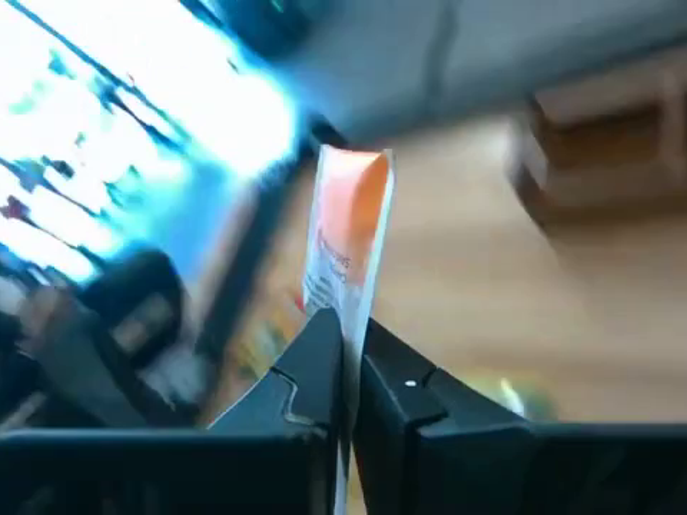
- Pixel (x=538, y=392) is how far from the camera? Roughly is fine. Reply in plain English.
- I'd estimate 306 millimeters.
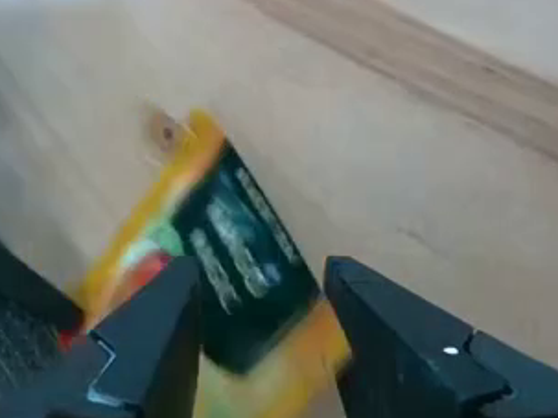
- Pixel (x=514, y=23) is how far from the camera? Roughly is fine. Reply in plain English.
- I'd estimate 106 millimeters.
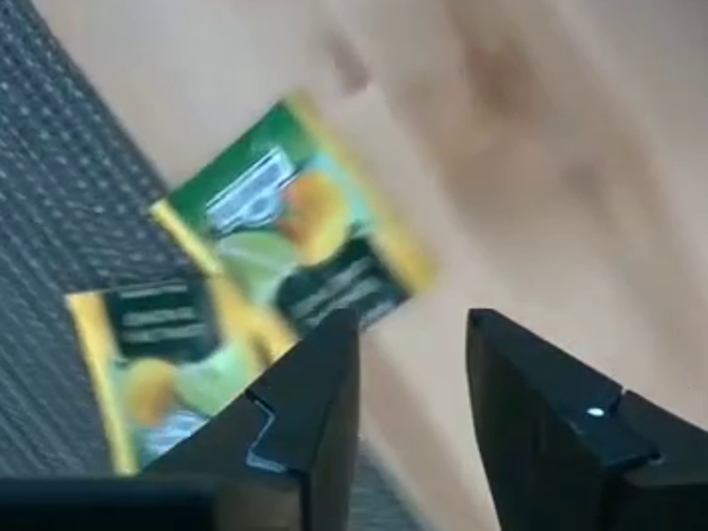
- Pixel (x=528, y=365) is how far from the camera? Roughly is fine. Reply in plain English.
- I'd estimate 83 millimeters.
